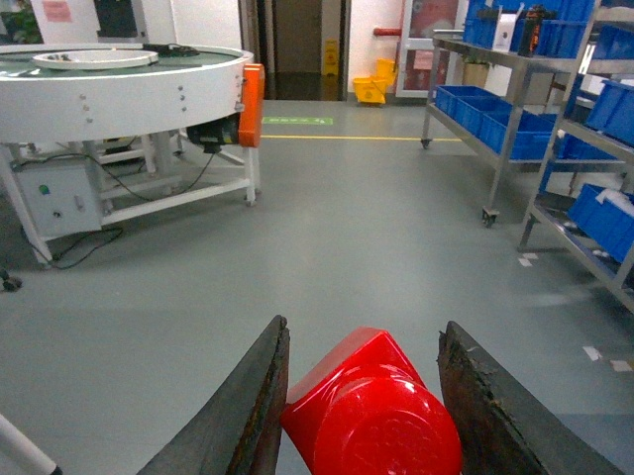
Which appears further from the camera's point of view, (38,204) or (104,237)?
(104,237)

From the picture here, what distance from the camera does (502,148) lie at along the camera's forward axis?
83.67 inches

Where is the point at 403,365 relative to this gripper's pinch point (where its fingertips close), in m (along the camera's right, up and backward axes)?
(0.009, -0.004, 0.011)

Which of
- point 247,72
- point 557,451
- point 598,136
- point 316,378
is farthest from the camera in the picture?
point 247,72

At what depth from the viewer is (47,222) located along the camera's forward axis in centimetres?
179.9

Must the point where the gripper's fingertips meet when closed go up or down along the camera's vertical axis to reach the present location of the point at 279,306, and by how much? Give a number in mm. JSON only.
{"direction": "down", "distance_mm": 234}

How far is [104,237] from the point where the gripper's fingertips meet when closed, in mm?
2391

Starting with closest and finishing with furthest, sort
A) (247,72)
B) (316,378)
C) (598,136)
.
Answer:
(316,378)
(598,136)
(247,72)

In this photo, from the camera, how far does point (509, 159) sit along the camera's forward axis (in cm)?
213.2

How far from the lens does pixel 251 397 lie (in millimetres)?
70

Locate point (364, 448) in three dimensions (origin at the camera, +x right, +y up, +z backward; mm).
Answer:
(7, -36, -70)

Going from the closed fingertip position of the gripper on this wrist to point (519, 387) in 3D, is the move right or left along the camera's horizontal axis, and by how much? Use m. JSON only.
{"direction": "right", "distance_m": 0.028}

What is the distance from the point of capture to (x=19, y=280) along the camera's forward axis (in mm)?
1793

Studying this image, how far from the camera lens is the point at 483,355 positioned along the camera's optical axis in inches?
3.23

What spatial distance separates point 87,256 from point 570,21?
2743 millimetres

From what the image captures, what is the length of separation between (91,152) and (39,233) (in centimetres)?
55.2

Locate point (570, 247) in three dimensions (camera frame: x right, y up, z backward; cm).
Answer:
(106.5, -0.7, -169.4)

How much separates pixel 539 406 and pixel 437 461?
0.021m

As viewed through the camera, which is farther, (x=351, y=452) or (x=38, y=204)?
(x=38, y=204)

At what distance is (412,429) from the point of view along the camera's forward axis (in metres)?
0.072

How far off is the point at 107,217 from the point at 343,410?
2.205 m

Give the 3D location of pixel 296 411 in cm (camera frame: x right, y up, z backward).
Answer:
(-0.5, -3.4, -8.2)

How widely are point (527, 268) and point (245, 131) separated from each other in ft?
5.301

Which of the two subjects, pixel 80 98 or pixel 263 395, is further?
pixel 80 98

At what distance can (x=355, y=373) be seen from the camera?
85 mm

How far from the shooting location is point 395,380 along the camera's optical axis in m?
0.080
